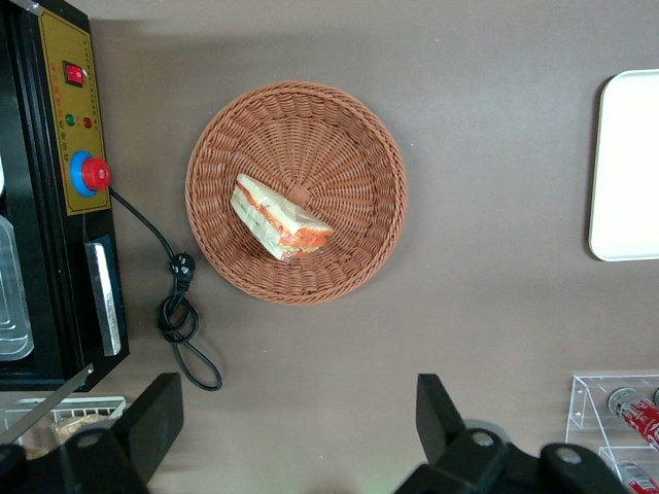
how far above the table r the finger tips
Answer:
I'd estimate 435 millimetres.
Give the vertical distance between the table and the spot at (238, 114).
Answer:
Its height is 50 millimetres.
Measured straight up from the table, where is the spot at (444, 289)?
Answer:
It's 0 millimetres up.
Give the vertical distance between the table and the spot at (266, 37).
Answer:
It's 0 millimetres up.
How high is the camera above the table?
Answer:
The camera is at 585 millimetres.
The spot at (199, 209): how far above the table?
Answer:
It's 50 millimetres up.
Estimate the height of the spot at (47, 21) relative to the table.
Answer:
It's 104 millimetres up.
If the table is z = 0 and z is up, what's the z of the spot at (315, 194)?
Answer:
Its height is 21 millimetres.
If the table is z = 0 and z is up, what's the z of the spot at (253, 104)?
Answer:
It's 50 millimetres up.
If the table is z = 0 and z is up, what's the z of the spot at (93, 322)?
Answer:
Its height is 100 millimetres.
